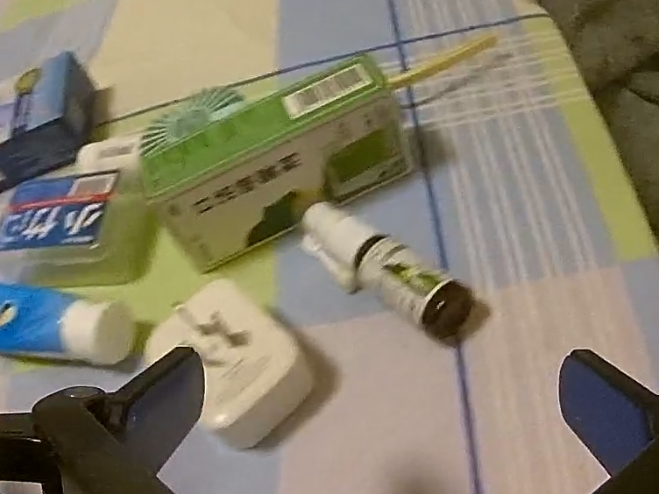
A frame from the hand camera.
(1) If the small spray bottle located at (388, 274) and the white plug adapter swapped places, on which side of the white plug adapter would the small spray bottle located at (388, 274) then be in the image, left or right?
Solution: left
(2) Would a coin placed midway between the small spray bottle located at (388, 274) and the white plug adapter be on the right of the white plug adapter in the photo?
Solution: yes
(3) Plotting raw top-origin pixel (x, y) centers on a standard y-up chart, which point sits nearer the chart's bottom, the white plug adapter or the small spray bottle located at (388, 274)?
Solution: the small spray bottle
